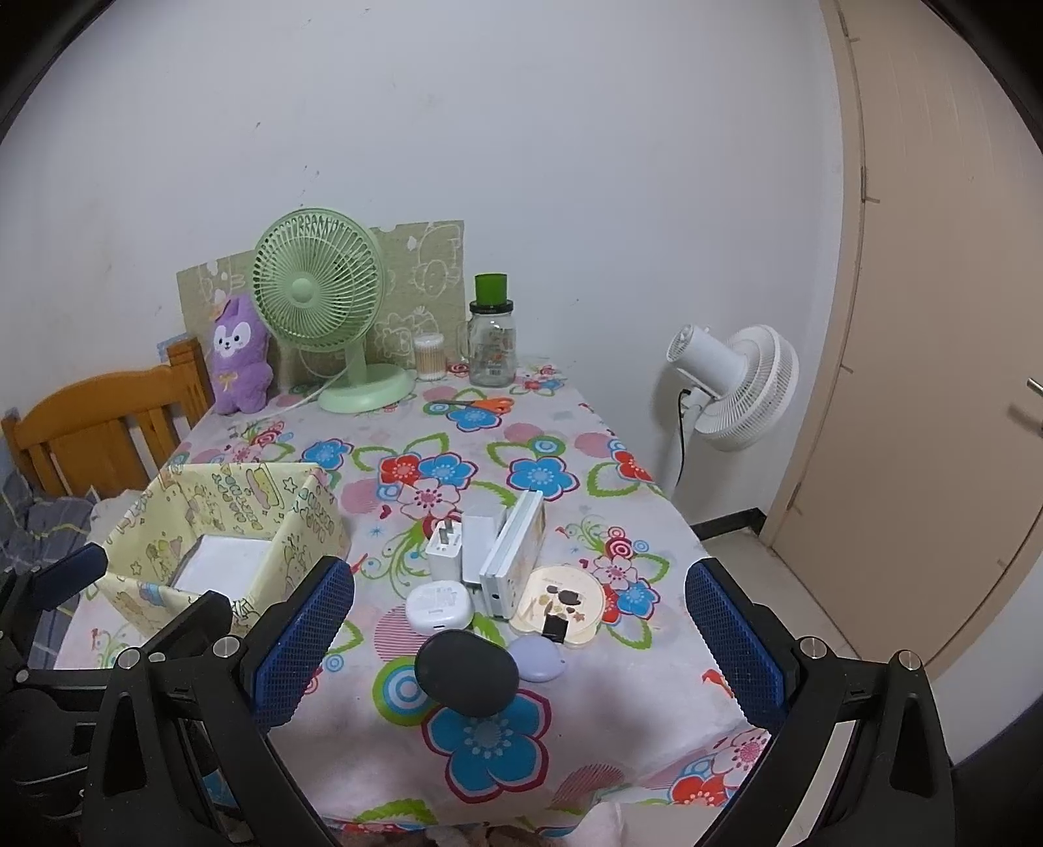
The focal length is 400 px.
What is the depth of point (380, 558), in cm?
34.7
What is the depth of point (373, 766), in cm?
18.3
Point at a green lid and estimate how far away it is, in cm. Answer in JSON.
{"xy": [490, 287], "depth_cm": 59.6}
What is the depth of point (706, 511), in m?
1.226
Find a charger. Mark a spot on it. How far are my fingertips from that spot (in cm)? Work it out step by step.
Where the fingertips would meet: pixel (521, 556), depth ≈ 12.9 cm
Charger: pixel (443, 551), depth ≈ 30.2 cm
Forward = object depth − fingertip depth = 30.2 − 12.9 = 17.3 cm
Right of the fingertips ≈ -5.9 cm
Down from the fingertips ≈ 4.6 cm
Straight-line distance = √(forward² + right² + down²) = √(17.3² + (-5.9)² + 4.6²) = 18.8 cm
